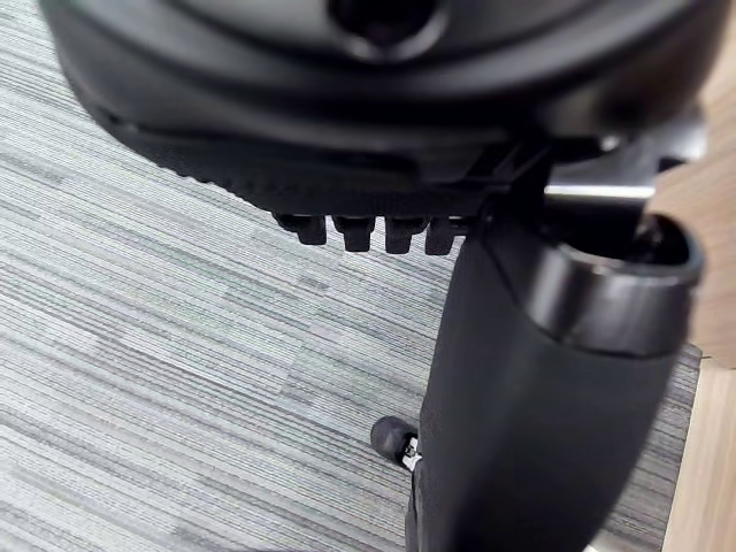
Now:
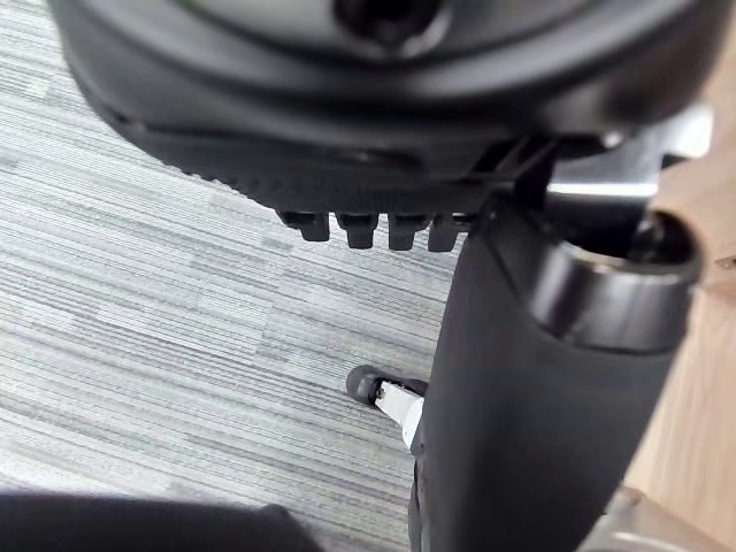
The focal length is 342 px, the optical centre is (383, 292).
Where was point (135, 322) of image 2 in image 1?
[159, 350]
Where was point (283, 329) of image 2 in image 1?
[310, 370]
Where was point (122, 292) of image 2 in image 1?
[151, 318]
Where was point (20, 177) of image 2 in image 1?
[63, 193]
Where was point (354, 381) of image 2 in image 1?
[380, 433]
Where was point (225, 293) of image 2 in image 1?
[256, 328]
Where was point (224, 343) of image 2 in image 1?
[249, 379]
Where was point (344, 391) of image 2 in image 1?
[368, 443]
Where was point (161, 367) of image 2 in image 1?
[181, 399]
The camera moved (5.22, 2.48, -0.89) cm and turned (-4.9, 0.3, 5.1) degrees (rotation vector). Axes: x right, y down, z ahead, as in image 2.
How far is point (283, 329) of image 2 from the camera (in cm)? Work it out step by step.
Match in image 1: (310, 370)
Lens distortion: small
Corrected for the turn = (310, 370) rotated by (4.9, -0.3, -5.1) degrees = (315, 346)
Parallax in x = 315 - 283 = 32 px
Pixels from centre = 315 - 383 = -68 px
Depth = (focal length * move right - pixels from centre * move ahead) / parallax = (342 * 5.22 - (-68) * (-0.89)) / 32 = (1785.24 - 60.52) / 32 = 1724.72 / 32 = 53.9 cm
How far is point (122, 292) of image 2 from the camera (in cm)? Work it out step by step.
Match in image 1: (151, 318)
Lens distortion: small
Corrected for the turn = (151, 318) rotated by (4.9, -0.3, -5.1) degrees = (152, 309)
Parallax in x = 152 - 122 = 30 px
Pixels from centre = 152 - 383 = -231 px
Depth = (focal length * move right - pixels from centre * move ahead) / parallax = (342 * 5.22 - (-231) * (-0.89)) / 30 = (1785.24 - 205.59) / 30 = 1579.65 / 30 = 52.7 cm
